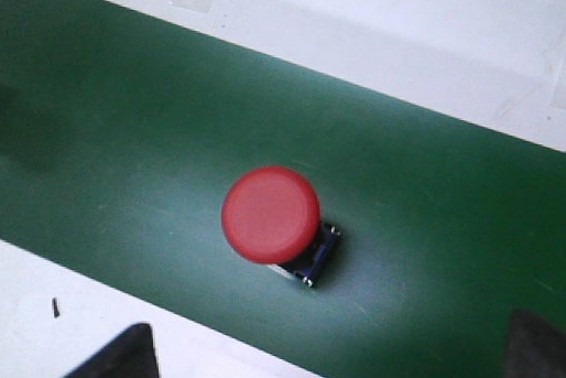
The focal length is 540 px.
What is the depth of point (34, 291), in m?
0.358
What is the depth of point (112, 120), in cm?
30.4
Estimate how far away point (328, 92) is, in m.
0.295
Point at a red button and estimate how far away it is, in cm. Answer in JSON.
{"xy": [271, 206], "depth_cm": 19.4}
